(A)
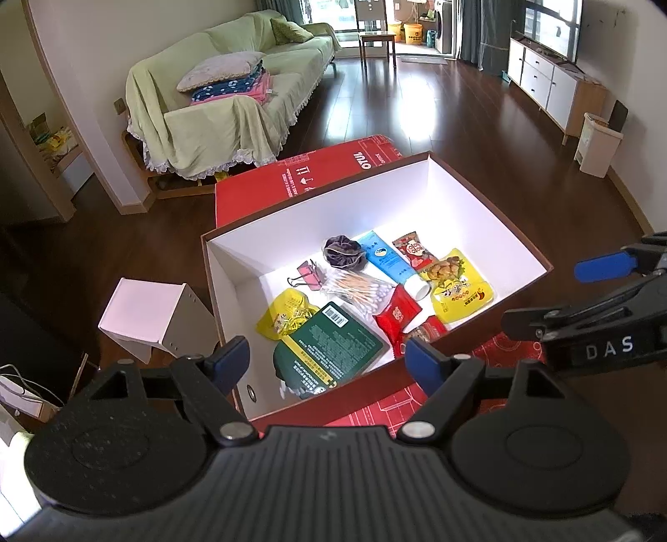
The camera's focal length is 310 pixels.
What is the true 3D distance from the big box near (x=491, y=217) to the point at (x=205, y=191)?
About 1.75 meters
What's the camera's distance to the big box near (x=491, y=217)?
About 0.34 meters
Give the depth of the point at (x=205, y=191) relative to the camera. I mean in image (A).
About 1.76 meters
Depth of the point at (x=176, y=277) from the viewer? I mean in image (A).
About 1.39 meters
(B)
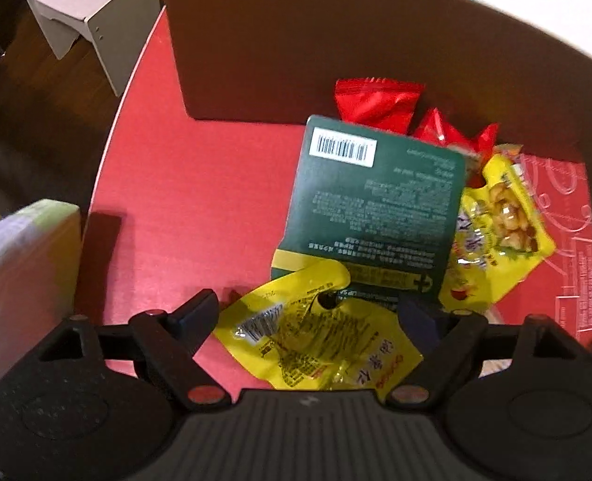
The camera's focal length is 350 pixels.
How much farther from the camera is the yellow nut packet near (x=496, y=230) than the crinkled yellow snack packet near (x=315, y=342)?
About 0.03 meters
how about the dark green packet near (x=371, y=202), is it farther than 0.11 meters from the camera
Yes
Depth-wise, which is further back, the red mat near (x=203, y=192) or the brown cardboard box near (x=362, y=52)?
The red mat
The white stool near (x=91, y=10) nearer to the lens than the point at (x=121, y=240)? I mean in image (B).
No
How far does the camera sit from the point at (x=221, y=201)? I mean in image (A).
About 0.60 meters
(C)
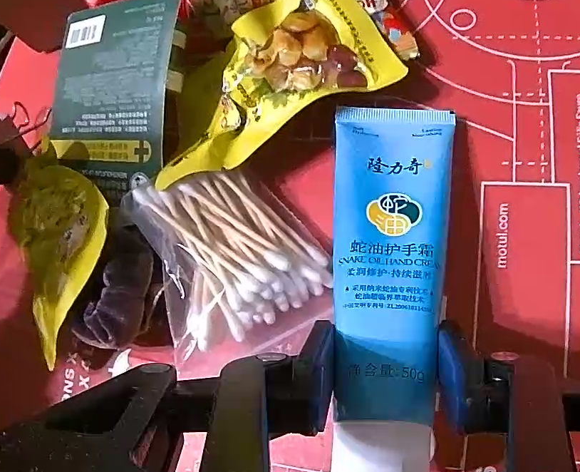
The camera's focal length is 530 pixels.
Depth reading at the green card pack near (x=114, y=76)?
About 0.24 meters
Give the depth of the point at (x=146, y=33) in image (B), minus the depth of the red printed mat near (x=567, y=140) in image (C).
0.57 meters
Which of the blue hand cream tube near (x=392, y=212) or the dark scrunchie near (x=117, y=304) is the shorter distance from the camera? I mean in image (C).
The blue hand cream tube
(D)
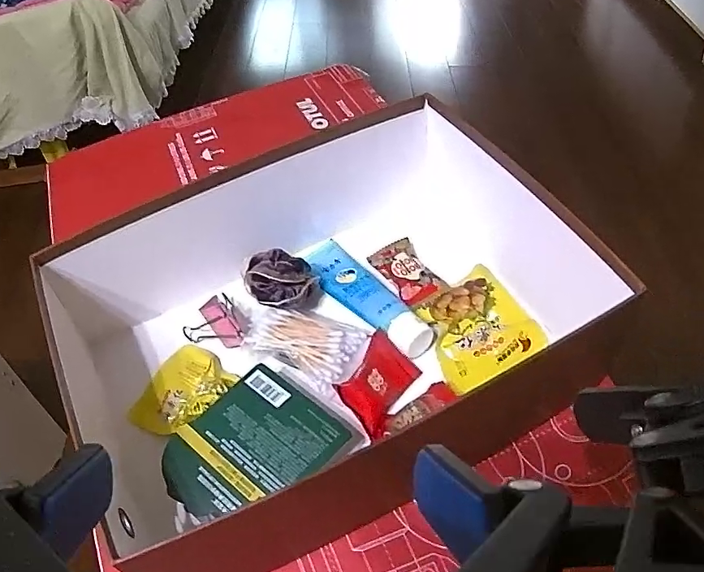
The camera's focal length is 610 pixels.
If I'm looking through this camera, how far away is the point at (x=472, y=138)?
About 0.46 meters
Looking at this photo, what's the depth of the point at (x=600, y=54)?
About 2.12 meters
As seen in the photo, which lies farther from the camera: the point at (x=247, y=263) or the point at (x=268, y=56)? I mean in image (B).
The point at (x=247, y=263)
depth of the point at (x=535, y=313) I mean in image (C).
About 0.17 meters
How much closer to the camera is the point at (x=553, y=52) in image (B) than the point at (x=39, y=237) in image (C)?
0.12 meters
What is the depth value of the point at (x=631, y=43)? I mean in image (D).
About 2.19 meters
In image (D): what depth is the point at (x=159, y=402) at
About 0.44 meters
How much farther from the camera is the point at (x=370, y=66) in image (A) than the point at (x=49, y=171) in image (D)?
2.44 meters
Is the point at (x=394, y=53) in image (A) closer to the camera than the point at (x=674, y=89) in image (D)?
No
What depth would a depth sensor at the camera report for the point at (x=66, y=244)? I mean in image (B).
About 0.15 meters
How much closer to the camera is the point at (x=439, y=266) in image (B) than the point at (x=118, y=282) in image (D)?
0.28 meters
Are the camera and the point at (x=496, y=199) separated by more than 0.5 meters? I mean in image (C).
No
